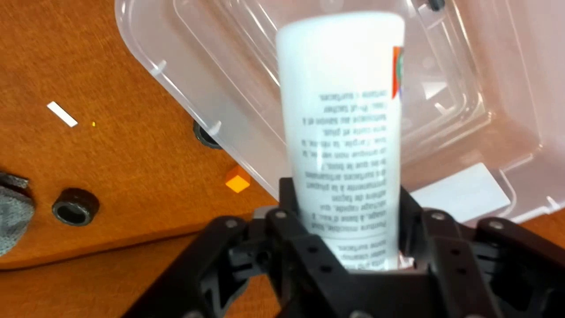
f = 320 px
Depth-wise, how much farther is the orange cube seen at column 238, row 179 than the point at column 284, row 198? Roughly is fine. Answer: Roughly 354mm
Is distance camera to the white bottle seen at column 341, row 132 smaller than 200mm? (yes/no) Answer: Yes
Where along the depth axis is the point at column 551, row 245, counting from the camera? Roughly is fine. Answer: Roughly 107mm
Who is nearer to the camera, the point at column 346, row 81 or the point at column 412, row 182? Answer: The point at column 346, row 81
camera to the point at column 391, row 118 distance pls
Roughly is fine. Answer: Roughly 125mm
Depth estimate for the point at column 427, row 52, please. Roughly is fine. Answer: Roughly 375mm
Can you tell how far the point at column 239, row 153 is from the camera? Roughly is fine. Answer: Roughly 308mm
